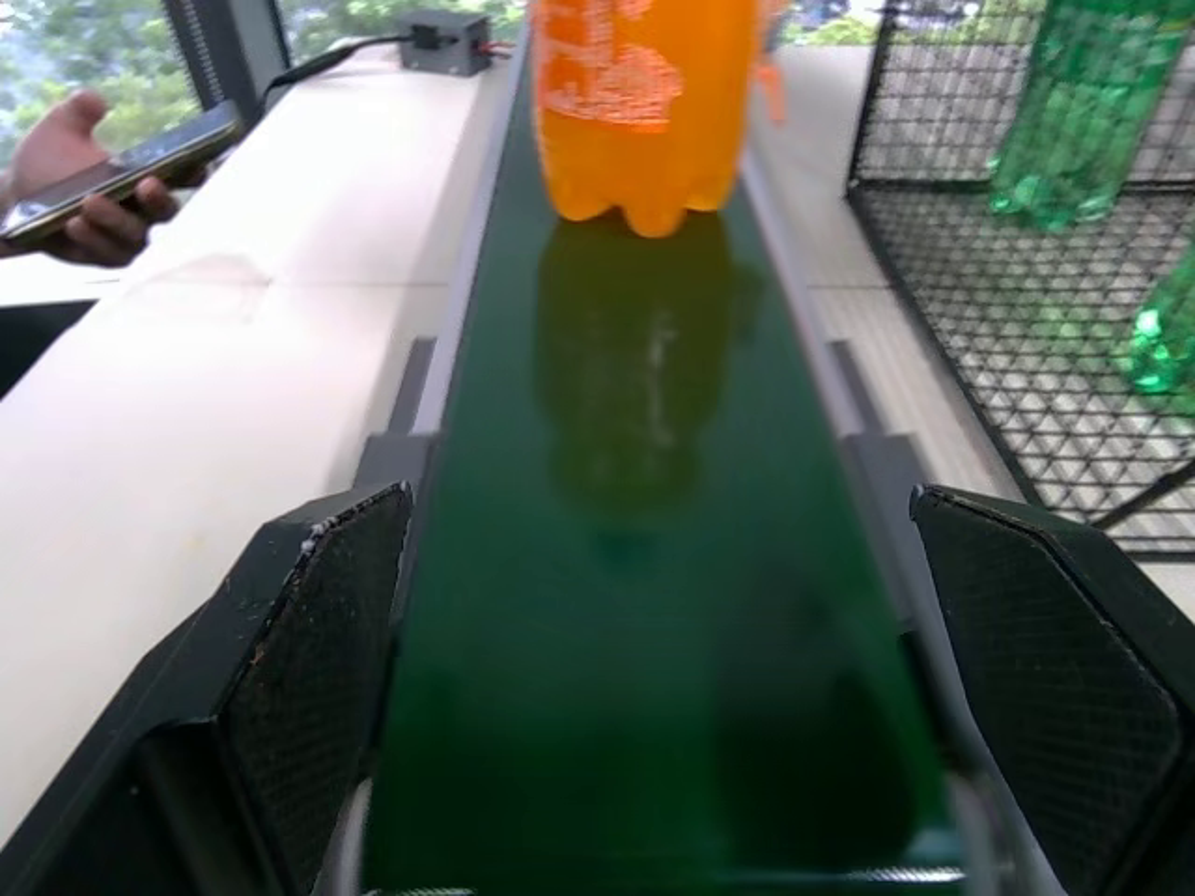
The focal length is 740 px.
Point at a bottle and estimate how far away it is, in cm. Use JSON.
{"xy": [645, 111], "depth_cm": 19.5}
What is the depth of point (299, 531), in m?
0.074
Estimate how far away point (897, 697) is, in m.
0.108
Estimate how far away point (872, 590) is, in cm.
12.2
